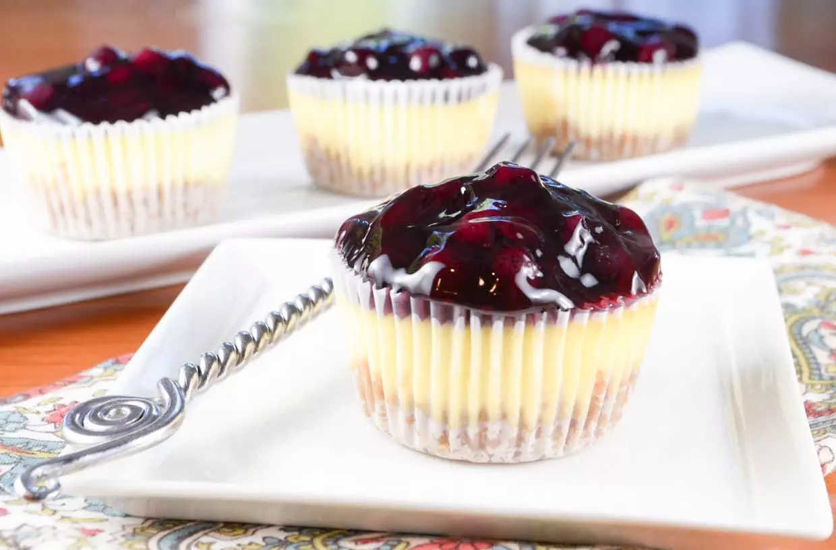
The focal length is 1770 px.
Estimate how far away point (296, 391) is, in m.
0.421
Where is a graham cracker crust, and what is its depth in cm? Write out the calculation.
Pixel: (493, 431)
Opposite edges: (365, 414), (613, 426)
Apparent size = sqrt((613 - 365)^2 + (426 - 414)^2) = 248 px
True size: about 5.5 cm
Distance = focal length * true size / apparent size = 1770 * 5.5 / 248 = 39.3 cm
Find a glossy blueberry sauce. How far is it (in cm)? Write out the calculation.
Pixel: (503, 245)
Opposite edges: (338, 235), (659, 255)
Apparent size = sqrt((659 - 338)^2 + (255 - 235)^2) = 322 px
True size: about 7.0 cm
Distance = focal length * true size / apparent size = 1770 * 7.0 / 322 = 38.5 cm
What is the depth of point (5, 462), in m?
0.399
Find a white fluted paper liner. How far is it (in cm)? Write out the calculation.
Pixel: (489, 373)
Opposite edges: (351, 358), (632, 385)
Apparent size = sqrt((632 - 351)^2 + (385 - 358)^2) = 282 px
True size: about 6.2 cm
Distance = focal length * true size / apparent size = 1770 * 6.2 / 282 = 38.9 cm
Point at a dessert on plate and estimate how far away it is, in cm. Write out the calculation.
Pixel: (497, 313)
Opposite edges: (344, 316), (654, 311)
Apparent size = sqrt((654 - 344)^2 + (316 - 311)^2) = 310 px
True size: about 6.8 cm
Distance = focal length * true size / apparent size = 1770 * 6.8 / 310 = 38.8 cm
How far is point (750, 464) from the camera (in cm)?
38.6
